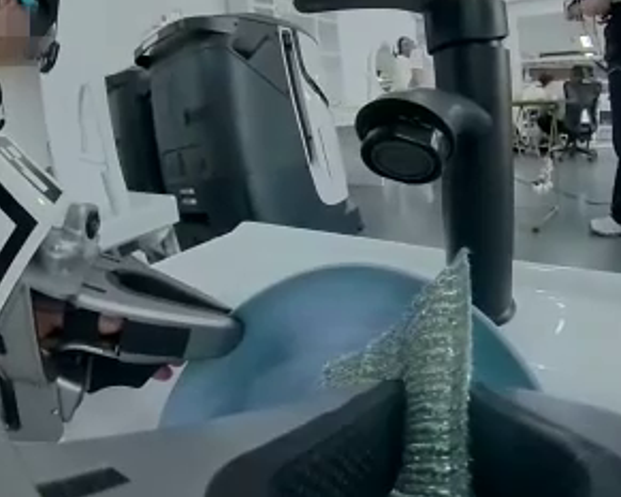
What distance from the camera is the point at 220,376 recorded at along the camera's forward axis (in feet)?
0.71

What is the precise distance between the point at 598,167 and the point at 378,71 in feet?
8.44

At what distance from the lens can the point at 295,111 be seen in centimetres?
121.0

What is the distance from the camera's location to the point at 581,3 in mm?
768

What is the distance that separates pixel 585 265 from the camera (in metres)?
0.89

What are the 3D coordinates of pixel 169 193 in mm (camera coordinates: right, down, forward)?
(-573, -211, 1341)

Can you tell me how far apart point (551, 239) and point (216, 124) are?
4.676ft

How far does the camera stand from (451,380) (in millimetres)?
82

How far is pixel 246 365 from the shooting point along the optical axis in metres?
0.22

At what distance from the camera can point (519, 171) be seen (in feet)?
8.10

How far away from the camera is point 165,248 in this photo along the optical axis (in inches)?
29.46

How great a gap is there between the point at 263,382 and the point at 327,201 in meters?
1.21

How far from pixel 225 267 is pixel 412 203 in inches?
78.23

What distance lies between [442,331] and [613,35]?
5.229 ft

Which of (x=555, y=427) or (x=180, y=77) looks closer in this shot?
(x=555, y=427)

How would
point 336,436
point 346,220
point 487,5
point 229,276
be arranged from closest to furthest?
point 336,436 → point 487,5 → point 229,276 → point 346,220

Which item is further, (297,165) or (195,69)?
(297,165)

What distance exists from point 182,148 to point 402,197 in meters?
1.62

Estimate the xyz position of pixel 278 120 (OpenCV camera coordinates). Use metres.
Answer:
(-0.133, -0.457, 1.162)

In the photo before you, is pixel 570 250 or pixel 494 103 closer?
pixel 494 103

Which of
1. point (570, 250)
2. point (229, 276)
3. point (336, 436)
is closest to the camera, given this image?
point (336, 436)

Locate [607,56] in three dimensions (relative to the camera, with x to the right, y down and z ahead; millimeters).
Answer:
(1188, -849, 819)

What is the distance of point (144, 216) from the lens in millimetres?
685
